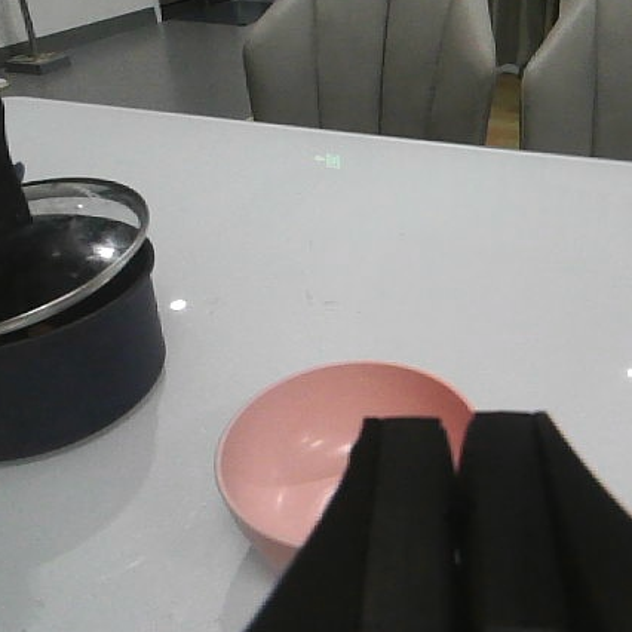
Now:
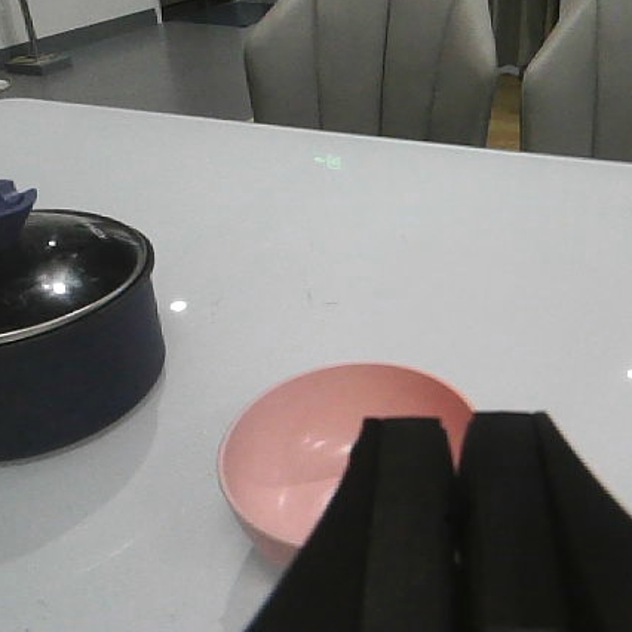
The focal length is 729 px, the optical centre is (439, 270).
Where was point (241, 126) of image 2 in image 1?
[240, 125]
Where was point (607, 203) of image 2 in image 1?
[607, 202]
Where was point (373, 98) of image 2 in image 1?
[372, 97]
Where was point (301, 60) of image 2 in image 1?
[301, 58]
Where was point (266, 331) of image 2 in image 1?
[265, 330]
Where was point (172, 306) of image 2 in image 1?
[172, 305]
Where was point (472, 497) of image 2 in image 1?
on the gripper
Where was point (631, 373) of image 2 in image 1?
[630, 372]
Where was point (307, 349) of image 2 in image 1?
[306, 348]
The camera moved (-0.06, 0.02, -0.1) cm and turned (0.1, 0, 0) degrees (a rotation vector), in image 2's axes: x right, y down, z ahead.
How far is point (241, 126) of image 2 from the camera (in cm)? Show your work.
Same point in image 1: (240, 125)
Lens distortion: small
With the camera's turn undone = (240, 125) rotated by (-0.1, 0, 0) degrees = (240, 126)
Disparity in x = 240 - 241 = -1 px, too small to triangulate
Depth ≈ 97.6 cm
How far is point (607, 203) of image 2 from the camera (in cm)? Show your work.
Same point in image 1: (607, 202)
Lens distortion: small
With the camera's turn undone = (607, 202) rotated by (-0.1, 0, 0) degrees = (607, 203)
Disparity in x = 607 - 607 = 0 px, too small to triangulate
Depth ≈ 77.9 cm
